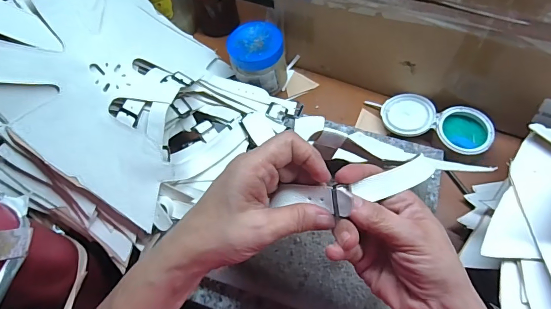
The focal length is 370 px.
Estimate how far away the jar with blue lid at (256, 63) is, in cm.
52.2
